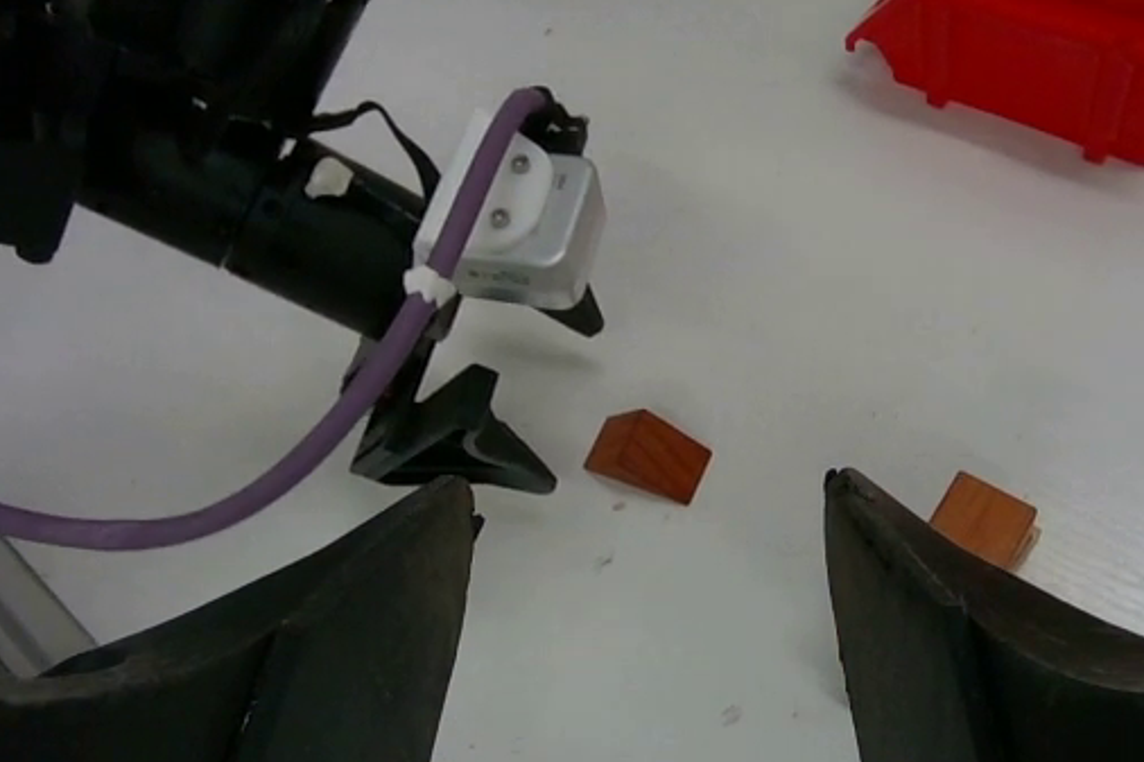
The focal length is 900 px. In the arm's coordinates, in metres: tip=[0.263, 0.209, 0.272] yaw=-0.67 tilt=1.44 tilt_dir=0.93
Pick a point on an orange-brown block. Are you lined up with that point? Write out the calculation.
Orange-brown block: at (640, 451)
Spot straight below the gripper: (815, 744)
Offset right in the image ≈ -0.065 m
Offset up in the image ≈ 0.122 m
Image right, in the arm's axes = (cos(yaw), sin(yaw)) = (cos(-0.67), sin(-0.67)) = (0.784, -0.621)
Image up, in the arm's axes = (-sin(yaw), cos(yaw)) = (0.621, 0.784)
Move = offset right × image right + offset up × image up = -0.065 × (0.784, -0.621) + 0.122 × (0.621, 0.784) = (0.025, 0.136) m
New position = tip + move = (0.263, 0.209) + (0.025, 0.136) = (0.288, 0.345) m
Length of the move = √(0.025² + 0.136²) = 0.138 m
Lined up (within 0.02 m)? 0.138 ≥ 0.02, so no
